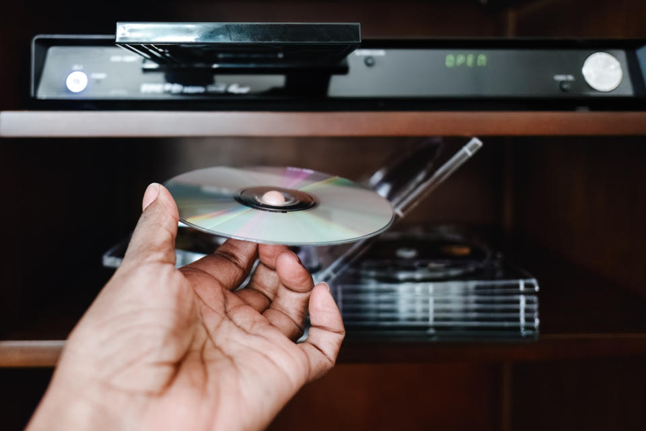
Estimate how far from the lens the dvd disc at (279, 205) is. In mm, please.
334 mm
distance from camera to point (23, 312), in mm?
383 mm
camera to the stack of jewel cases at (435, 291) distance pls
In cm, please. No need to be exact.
40 cm
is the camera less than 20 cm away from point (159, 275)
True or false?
false
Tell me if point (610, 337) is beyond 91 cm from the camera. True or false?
false
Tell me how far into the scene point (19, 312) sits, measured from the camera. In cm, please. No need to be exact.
38 cm
